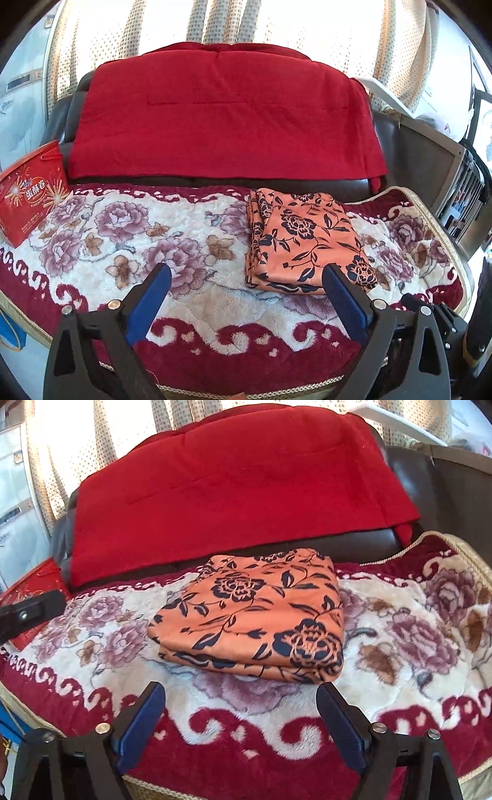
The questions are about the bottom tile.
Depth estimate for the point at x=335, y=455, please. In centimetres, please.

44.9 centimetres.

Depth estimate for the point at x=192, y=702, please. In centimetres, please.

24.1 centimetres.

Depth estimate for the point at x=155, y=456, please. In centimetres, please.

54.2 centimetres.

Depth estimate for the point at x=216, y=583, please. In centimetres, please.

32.5 centimetres.

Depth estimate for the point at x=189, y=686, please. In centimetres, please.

26.0 centimetres.

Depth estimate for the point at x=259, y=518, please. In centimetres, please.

53.0 centimetres.

